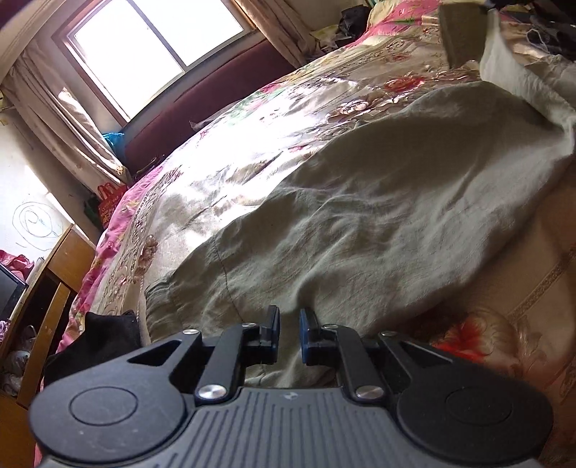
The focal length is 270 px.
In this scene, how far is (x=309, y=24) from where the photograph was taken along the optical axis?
1717 mm

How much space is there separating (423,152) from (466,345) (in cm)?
16.0

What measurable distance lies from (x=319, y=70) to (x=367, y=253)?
2.985ft

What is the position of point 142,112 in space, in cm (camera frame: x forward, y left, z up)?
(186.4, 127.9, 118.4)

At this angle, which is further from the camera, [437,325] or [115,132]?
[115,132]

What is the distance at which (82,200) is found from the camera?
6.181 ft

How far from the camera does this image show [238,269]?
8.59 inches

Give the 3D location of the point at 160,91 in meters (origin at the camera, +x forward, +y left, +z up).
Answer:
(1.850, 1.120, 1.369)

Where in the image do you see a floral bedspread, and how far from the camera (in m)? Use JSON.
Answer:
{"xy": [230, 169], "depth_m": 0.431}

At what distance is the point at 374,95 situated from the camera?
41.5cm

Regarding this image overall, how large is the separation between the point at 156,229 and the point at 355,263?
39.8cm

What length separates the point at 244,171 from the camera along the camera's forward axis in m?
0.402

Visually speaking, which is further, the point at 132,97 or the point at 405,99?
the point at 132,97

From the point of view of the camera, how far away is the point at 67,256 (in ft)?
3.294

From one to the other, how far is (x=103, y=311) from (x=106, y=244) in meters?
0.425

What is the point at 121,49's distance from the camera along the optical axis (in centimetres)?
153.8

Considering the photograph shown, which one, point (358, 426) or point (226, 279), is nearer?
point (358, 426)

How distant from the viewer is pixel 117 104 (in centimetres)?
177.7
